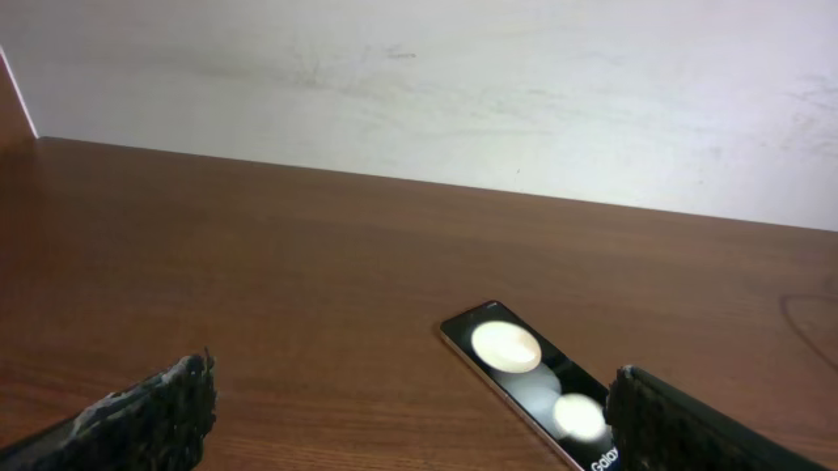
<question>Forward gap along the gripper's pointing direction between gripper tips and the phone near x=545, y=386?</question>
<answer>6.6 inches.</answer>
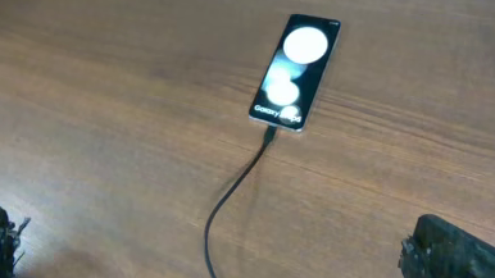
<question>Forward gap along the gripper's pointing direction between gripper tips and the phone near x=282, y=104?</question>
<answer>15.2 inches.</answer>
